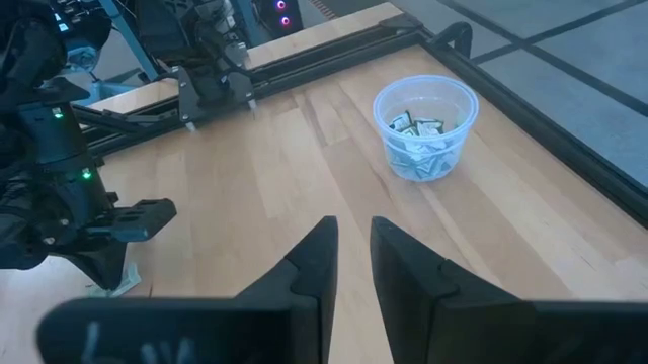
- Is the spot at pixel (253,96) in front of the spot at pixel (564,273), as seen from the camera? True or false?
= False
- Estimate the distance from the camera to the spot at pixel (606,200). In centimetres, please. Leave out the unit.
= 32.5
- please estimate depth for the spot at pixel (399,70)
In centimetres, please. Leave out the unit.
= 53.7
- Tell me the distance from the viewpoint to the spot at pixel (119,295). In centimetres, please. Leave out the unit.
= 36.1
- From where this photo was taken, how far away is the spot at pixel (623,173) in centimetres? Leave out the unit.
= 32.2
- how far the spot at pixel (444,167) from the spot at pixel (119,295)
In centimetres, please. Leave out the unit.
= 39.0
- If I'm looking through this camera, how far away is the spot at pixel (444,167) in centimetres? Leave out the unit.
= 36.8
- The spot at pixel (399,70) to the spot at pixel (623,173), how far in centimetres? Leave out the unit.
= 32.7
